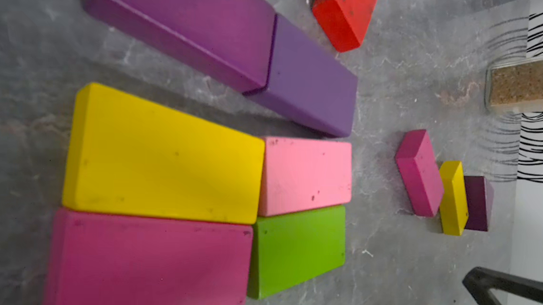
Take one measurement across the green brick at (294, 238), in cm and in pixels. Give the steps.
Actual size ≈ 3.0 cm
Opposite edges: (291, 213), (301, 283)
Apparent size = sqrt((301 - 291)^2 + (283 - 213)^2) = 71 px
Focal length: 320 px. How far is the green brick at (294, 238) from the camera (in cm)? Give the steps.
Depth = focal length * actual size / apparent size = 320 * 3.0 / 71 = 13.5 cm
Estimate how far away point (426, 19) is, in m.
0.258
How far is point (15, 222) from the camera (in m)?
0.081
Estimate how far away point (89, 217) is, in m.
0.079
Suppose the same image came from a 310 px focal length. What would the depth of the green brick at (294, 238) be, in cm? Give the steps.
Depth = focal length * actual size / apparent size = 310 * 3.0 / 71 = 13.1 cm
